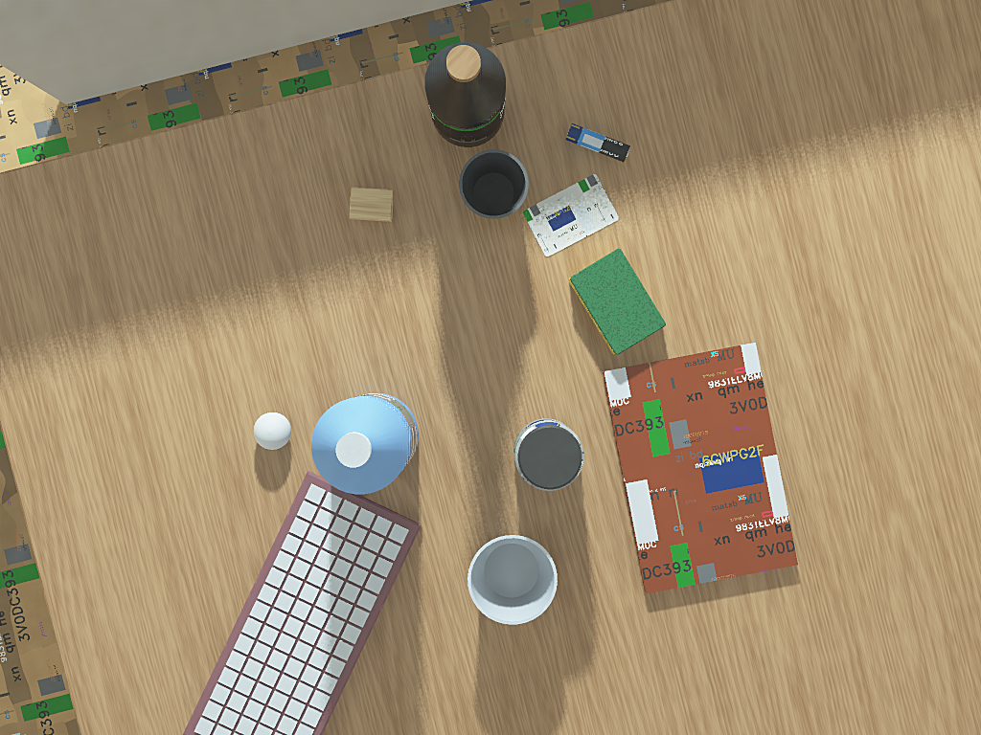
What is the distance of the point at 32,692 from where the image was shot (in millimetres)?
2673

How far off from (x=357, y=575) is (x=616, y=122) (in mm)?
540

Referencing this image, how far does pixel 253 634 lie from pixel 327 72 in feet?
3.62

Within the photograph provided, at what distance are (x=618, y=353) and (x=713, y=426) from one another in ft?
0.41

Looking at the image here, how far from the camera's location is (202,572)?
1851 mm

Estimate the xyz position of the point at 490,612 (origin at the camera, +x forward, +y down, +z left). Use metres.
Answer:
(1.779, 0.244, 0.000)

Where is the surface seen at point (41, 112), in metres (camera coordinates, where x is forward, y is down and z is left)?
(2.670, -0.382, 0.672)

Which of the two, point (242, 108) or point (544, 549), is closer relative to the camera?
point (544, 549)

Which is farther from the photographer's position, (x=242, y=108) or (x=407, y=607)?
(x=242, y=108)

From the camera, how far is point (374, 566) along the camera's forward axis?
183.7cm

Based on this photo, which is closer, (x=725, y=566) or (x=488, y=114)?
(x=488, y=114)

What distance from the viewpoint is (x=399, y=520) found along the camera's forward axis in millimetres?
1836

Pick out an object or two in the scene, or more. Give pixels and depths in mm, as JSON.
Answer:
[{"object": "jar", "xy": [548, 455], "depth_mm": 1724}, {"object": "block", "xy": [371, 204], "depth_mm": 1832}]

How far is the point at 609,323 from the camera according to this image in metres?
1.81

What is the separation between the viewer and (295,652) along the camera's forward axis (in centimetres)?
183.4

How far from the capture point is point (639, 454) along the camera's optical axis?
6.026 ft

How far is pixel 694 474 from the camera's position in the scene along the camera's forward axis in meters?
1.84

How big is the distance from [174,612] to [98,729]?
145 mm
